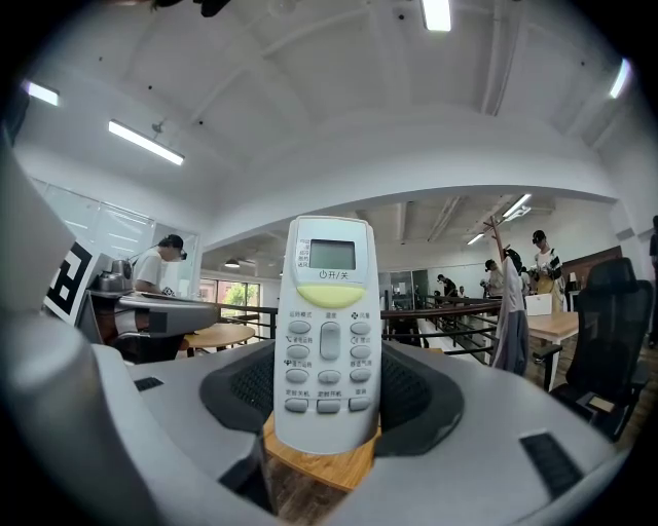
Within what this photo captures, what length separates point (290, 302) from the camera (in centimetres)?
7.5

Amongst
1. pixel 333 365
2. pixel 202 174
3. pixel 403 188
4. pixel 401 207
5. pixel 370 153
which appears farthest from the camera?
pixel 401 207

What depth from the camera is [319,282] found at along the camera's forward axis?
77 millimetres

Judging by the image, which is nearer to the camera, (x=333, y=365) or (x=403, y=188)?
(x=333, y=365)

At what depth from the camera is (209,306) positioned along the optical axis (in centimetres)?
13.8

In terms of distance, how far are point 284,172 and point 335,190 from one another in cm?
105.1

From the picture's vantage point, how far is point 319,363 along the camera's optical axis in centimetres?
6.4

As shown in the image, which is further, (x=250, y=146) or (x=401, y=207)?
(x=401, y=207)

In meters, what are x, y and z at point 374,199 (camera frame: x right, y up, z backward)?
(0.462, 0.691, -1.538)

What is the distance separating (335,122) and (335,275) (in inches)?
106.53

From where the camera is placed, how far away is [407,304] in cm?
596.3

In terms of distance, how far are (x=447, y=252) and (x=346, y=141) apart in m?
5.424

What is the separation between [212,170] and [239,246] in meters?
3.465

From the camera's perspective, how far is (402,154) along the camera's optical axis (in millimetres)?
1455

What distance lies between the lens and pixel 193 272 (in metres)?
2.497

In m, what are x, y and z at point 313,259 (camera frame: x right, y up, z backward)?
(-0.009, 0.003, -0.082)

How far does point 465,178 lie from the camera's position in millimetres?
1148

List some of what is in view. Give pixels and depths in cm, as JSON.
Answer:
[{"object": "white remote control", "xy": [326, 335], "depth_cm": 6.9}]
